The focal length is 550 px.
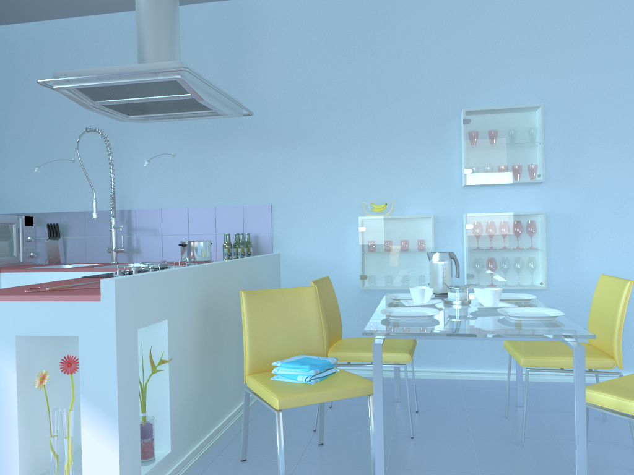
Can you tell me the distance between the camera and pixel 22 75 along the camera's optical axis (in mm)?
3984

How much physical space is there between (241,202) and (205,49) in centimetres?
107

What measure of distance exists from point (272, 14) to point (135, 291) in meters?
2.46

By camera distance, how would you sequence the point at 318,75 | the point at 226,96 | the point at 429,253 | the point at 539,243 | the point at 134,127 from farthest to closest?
the point at 134,127
the point at 318,75
the point at 539,243
the point at 429,253
the point at 226,96

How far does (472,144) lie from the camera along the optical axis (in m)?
3.23

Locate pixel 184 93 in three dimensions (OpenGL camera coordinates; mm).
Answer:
(-594, 650, -2469)

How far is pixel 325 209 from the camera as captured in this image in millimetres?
3565

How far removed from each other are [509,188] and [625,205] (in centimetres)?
66

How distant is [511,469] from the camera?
2116 millimetres

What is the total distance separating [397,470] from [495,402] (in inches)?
40.3

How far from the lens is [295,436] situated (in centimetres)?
250

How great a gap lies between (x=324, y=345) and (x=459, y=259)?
4.60 ft

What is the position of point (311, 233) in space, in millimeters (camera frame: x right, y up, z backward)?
(-38, 26, -3586)

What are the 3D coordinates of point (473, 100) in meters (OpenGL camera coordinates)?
(0.97, 0.84, -3.38)

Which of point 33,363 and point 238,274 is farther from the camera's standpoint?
point 238,274

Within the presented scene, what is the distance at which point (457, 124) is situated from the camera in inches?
134

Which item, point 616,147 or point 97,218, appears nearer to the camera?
point 616,147

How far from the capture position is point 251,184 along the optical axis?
12.0ft

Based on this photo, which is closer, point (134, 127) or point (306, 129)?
point (306, 129)

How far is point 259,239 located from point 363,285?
2.55 feet

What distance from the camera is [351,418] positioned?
2735 millimetres

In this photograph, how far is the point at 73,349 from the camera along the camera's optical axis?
6.74ft

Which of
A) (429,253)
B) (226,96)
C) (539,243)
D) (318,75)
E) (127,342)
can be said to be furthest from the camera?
(318,75)
